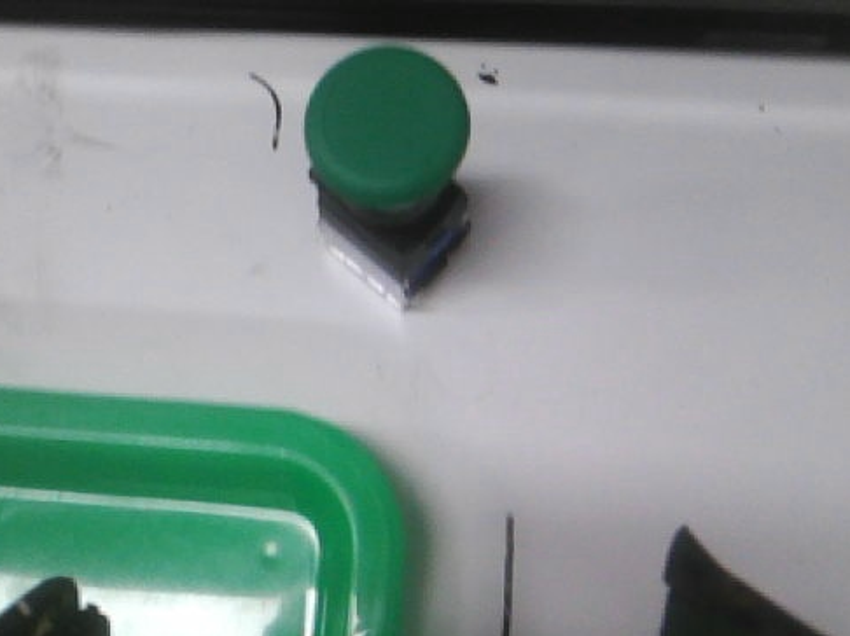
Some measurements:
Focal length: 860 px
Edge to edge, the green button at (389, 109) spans 1.5 in.
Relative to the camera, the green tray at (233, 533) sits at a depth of 9.9 in.
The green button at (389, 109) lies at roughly 8.0 in from the camera.
